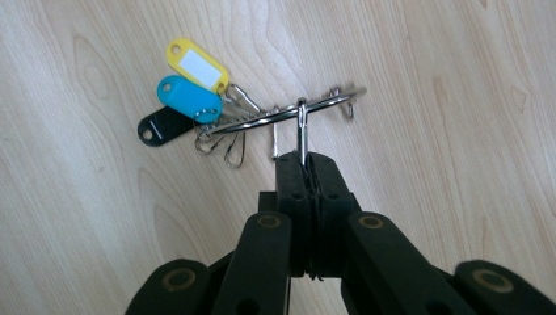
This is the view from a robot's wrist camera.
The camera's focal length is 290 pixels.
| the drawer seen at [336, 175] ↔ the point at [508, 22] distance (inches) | drawer not visible |
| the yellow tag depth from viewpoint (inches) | 7.4 |
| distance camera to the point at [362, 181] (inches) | 8.3 |
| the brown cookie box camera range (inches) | not visible |
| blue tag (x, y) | [184, 97] |
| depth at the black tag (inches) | 7.5 |
